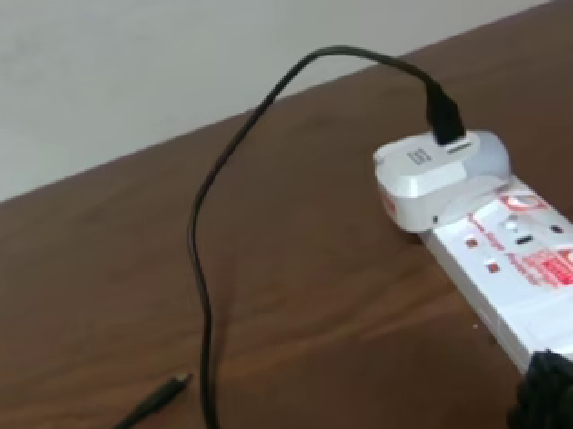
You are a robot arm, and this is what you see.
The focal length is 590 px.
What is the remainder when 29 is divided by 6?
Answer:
The remainder is 5.
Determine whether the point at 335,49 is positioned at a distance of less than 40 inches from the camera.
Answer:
yes
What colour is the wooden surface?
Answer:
Dark brown
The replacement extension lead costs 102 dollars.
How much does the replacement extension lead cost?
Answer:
The replacement extension lead costs 102 dollars.
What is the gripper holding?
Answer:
Nothing that can be seen
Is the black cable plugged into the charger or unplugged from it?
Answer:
One end of the black cable is plugged into the charger.
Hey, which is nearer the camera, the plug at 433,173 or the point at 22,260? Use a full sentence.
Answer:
Depth-wise, of the plug at 433,173 and the point at 22,260, the nearer is the plug at 433,173.
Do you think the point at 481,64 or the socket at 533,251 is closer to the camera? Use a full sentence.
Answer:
For the point at 481,64 versus the socket at 533,251, closer to the camera is the socket at 533,251.
